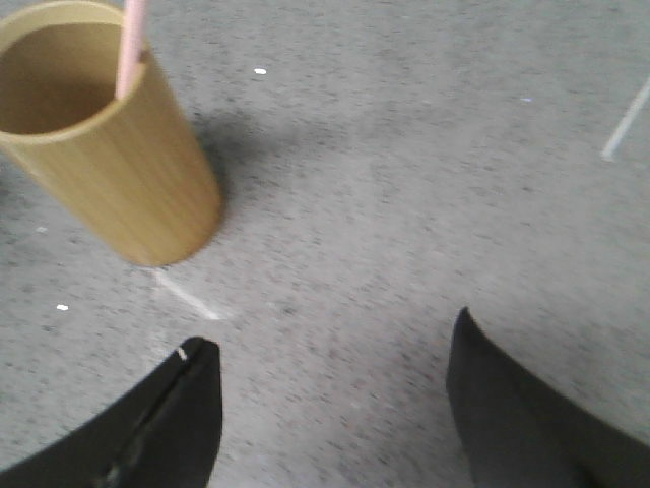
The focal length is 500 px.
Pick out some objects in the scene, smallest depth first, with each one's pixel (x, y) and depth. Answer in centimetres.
pink stick: [132, 32]; 20.2 cm
bamboo cup: [132, 168]; 23.1 cm

